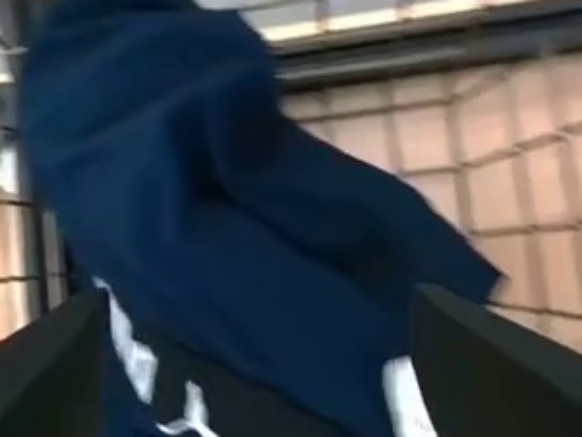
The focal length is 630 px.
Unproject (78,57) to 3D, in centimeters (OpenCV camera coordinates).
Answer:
(-6.4, -4.8, 17.9)

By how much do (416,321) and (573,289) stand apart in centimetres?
18.6

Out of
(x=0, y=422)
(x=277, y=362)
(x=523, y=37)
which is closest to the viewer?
(x=0, y=422)

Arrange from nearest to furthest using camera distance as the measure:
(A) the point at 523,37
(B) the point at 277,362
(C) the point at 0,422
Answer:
(C) the point at 0,422 < (B) the point at 277,362 < (A) the point at 523,37

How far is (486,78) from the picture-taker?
0.910 ft

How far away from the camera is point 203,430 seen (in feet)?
0.567

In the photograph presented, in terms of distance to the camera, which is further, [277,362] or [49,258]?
[49,258]

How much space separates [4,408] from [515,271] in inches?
9.54

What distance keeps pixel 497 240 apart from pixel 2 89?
0.228 m

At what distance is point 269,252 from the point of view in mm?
170

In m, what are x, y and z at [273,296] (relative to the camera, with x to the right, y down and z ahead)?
(-0.005, 0.020, 0.166)

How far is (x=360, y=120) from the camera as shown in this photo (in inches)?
11.05

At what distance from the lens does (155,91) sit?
17.3 cm

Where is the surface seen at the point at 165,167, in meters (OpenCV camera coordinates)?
(-0.034, -0.014, 0.164)

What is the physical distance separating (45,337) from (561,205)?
0.782 ft

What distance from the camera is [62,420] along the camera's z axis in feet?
0.256

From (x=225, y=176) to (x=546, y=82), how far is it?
0.167 meters

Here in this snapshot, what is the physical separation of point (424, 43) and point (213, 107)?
5.25 inches

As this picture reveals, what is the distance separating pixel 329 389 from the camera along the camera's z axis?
164mm

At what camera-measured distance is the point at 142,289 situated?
0.169 m

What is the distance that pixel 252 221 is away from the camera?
0.568 ft

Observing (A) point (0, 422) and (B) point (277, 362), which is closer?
(A) point (0, 422)

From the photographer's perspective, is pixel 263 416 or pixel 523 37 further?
pixel 523 37
